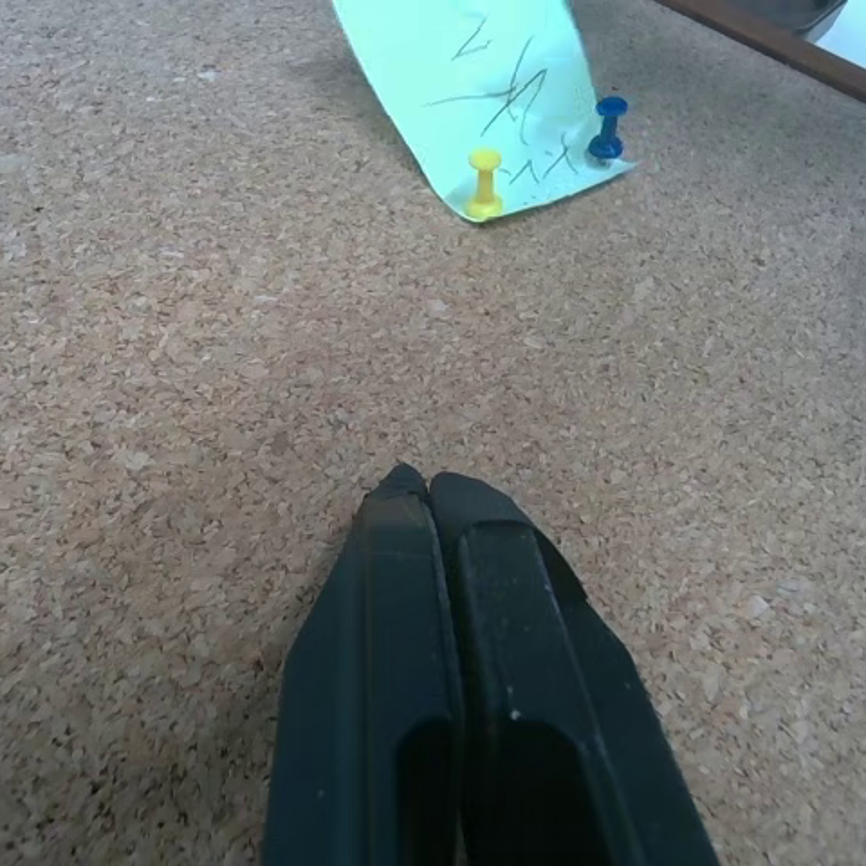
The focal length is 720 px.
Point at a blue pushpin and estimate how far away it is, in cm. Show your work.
Location: (610, 127)
Edge pixels: (604, 163), (610, 97)
Size in pixels = sqrt((610 - 604)**2 + (163 - 97)**2) = 66 px
Actual size ~ 1.5 cm
Distance = focal length * actual size / size in pixels = 720 * 1.5 / 66 = 16.4 cm
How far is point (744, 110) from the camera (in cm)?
20.0
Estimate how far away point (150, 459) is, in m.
0.104
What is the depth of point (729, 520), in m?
0.116
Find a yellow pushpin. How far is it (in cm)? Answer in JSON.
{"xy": [486, 179], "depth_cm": 14.5}
